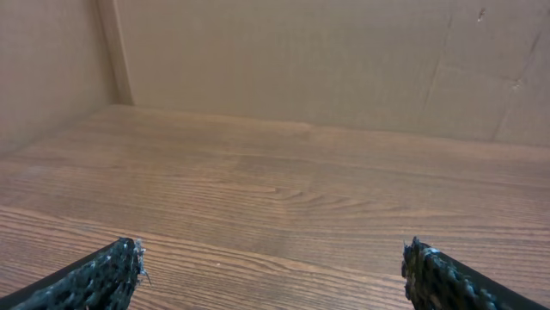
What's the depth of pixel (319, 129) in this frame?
59.6 centimetres

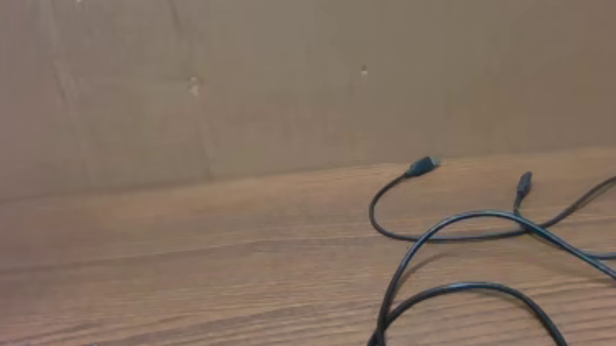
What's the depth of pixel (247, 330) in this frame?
39.4 centimetres

